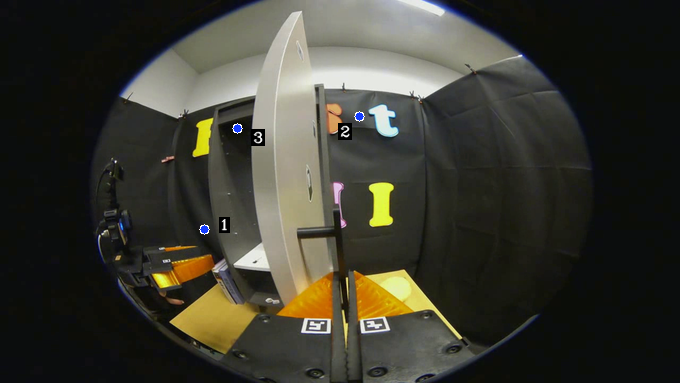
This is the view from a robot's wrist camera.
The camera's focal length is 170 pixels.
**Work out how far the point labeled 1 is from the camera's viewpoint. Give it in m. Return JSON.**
{"value_m": 0.783}

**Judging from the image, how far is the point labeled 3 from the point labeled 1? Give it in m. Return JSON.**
{"value_m": 0.724}

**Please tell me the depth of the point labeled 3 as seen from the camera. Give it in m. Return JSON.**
{"value_m": 0.543}

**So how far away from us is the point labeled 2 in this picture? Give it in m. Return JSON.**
{"value_m": 0.903}

